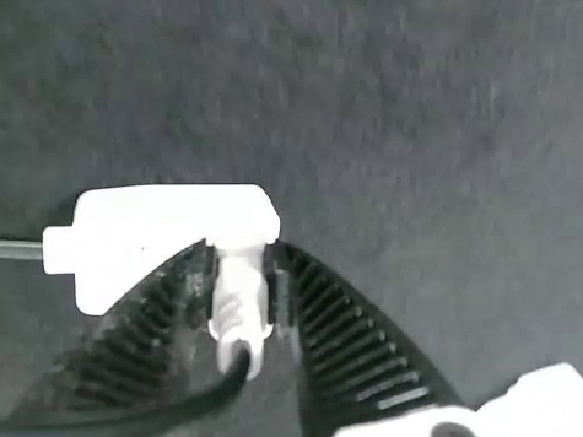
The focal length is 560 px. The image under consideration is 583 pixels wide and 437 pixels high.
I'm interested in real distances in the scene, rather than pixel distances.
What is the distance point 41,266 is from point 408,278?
10.3 centimetres

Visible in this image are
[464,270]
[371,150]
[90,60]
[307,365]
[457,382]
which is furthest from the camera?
[457,382]

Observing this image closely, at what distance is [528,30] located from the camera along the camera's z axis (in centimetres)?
14.0

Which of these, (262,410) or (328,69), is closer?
(328,69)

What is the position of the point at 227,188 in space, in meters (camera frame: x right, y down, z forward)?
(-0.017, -0.008, 0.143)

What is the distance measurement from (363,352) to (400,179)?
2.61 inches

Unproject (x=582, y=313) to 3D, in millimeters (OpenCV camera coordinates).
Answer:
(98, 32, 192)

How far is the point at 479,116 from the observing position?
0.488 feet

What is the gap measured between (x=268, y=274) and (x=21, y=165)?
0.209 feet

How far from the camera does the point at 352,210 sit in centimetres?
15.5

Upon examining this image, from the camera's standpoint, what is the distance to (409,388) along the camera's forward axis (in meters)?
0.091

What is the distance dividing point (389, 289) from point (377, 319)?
6.6cm

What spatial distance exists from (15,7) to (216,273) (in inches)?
2.81

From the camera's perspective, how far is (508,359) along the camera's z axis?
0.195 meters

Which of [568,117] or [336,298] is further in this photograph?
[568,117]

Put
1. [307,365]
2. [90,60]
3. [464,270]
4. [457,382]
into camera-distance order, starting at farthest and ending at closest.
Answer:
[457,382] > [464,270] > [90,60] > [307,365]

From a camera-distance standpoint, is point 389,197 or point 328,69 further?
point 389,197

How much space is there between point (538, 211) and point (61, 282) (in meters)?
0.137

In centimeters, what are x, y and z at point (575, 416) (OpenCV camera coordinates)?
(9.2, 6.4, 18.6)

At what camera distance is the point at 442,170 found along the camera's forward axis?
15.5cm

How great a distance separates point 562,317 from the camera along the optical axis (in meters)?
0.191

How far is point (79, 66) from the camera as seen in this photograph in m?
0.123

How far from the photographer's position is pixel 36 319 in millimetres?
151
